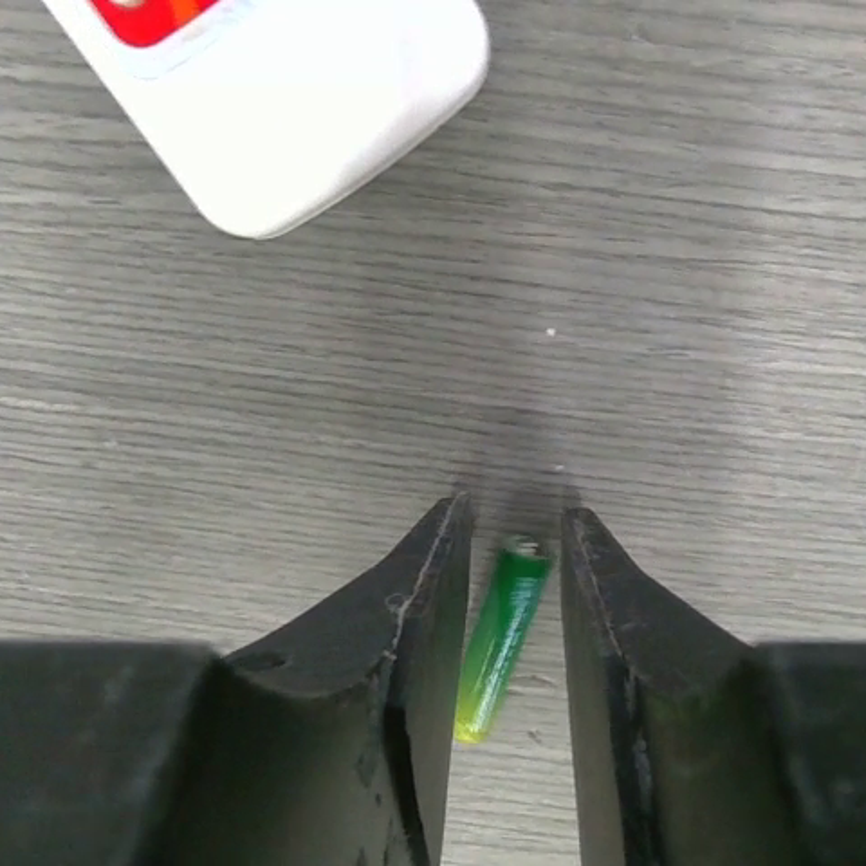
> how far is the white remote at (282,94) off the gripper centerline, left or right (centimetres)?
Roughly 3.4 cm to the left.
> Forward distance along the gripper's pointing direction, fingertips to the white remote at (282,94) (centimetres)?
About 3.2 cm, forward only.
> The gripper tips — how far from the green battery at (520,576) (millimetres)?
10 mm from the fingertips.
